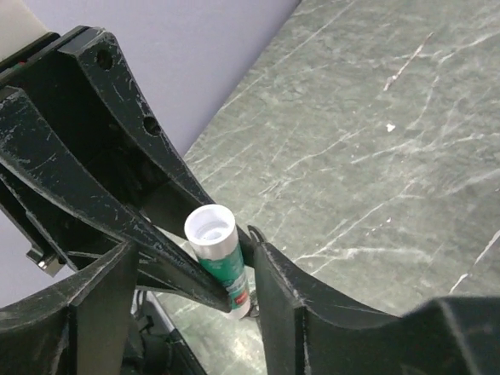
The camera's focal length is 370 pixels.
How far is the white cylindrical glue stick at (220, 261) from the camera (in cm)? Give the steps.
Real span ~ 1.8 cm
Opposite edges: (202, 266), (242, 257)
Span in the image = sqrt((242 - 202)**2 + (266 - 257)**2) = 41 px
Distance = focal length * real span / span in the image = 370 * 1.8 / 41 = 16.2 cm
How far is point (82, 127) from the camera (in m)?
0.161
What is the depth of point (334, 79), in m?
0.598
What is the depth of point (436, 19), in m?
0.530
